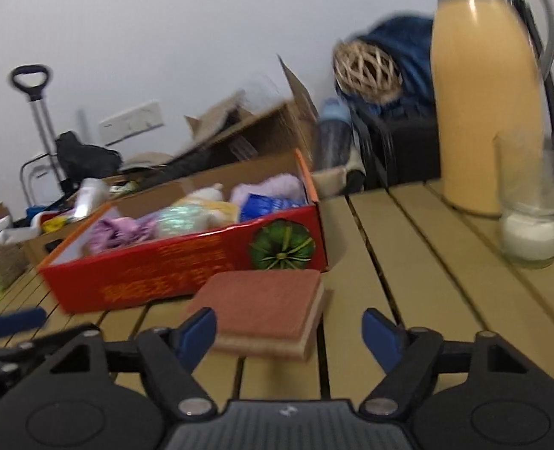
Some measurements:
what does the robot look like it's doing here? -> Probably picking up a block
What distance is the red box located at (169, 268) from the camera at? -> 28.3 cm
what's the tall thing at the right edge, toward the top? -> It's a pale yellow container that looks like a pitcher or thermos.
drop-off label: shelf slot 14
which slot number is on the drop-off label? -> The drop-off label says slot 14.
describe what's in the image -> A black gripper is open in front of a brown block on a slatted wooden table, with a red box of assorted items, a yellow container and other clutter behind it.
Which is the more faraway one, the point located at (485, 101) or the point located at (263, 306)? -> the point located at (485, 101)
